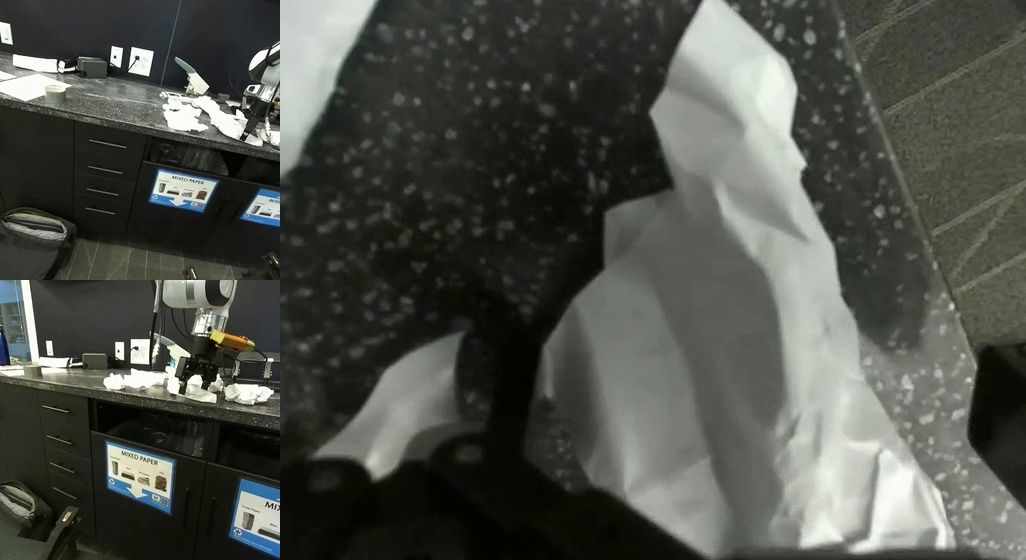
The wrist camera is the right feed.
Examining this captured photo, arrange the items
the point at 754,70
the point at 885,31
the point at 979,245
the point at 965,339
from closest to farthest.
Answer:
the point at 754,70 < the point at 965,339 < the point at 885,31 < the point at 979,245

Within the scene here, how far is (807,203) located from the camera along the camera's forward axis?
0.487 feet

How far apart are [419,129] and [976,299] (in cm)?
122.4

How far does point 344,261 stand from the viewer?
14.7cm

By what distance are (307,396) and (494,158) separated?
61mm

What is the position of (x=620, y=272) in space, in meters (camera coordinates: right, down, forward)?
(-0.006, -0.001, 0.154)

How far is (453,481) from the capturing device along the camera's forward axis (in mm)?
108

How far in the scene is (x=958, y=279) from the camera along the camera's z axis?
4.011ft

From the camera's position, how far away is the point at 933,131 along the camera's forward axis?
44.12 inches

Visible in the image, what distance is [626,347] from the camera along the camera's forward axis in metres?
0.151

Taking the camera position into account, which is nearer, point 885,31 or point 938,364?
point 938,364

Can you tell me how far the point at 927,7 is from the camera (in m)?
1.048

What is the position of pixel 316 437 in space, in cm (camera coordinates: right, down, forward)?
(-6.8, 3.2, 16.0)

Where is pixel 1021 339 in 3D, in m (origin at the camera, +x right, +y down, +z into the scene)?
(0.572, 0.093, 1.288)

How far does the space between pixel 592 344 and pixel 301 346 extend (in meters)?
0.056

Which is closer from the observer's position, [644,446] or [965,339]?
[644,446]

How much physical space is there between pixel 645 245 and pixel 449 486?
0.063m

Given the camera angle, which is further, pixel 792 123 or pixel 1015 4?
pixel 1015 4

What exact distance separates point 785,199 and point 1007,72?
1.095m

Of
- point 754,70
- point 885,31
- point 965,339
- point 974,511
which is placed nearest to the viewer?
point 754,70

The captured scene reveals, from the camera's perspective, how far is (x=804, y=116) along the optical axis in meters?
0.154

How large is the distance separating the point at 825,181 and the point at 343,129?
0.299ft

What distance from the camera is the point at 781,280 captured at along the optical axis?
0.141 meters
